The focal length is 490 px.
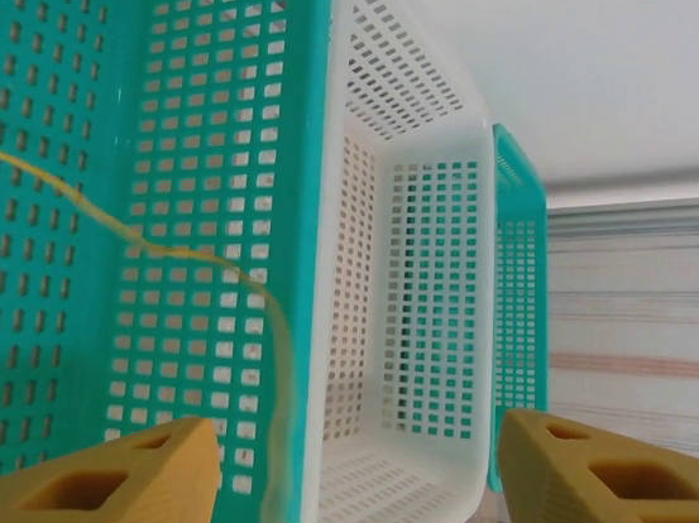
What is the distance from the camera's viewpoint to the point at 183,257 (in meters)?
0.23

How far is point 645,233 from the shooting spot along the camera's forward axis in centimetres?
82.2

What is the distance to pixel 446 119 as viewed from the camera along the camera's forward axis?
0.45m

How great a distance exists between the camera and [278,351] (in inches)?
7.99

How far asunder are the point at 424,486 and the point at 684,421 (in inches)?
23.63

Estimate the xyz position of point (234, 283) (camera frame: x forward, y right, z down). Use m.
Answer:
(0.215, -0.050, 0.010)

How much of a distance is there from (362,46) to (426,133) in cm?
13.7

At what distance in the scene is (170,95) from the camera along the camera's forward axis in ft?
0.79

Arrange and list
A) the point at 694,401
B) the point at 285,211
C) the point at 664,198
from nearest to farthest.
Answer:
the point at 285,211
the point at 694,401
the point at 664,198

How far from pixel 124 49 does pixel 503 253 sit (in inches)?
22.12

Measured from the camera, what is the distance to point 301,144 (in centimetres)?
21.3

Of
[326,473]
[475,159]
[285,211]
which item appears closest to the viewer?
[285,211]

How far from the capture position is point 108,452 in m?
0.08

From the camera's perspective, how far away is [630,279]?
0.82 metres

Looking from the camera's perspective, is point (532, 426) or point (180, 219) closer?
point (532, 426)

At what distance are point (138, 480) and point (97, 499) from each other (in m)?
0.01

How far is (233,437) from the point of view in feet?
0.67

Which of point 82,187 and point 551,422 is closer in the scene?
point 551,422

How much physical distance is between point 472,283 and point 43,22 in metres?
0.36

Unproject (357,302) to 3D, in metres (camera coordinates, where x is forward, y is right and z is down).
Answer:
(0.435, 0.007, 0.036)

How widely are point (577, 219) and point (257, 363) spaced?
807mm

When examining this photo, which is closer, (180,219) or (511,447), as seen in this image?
(511,447)

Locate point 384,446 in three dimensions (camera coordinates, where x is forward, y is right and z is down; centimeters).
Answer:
(43.1, 3.1, 16.1)
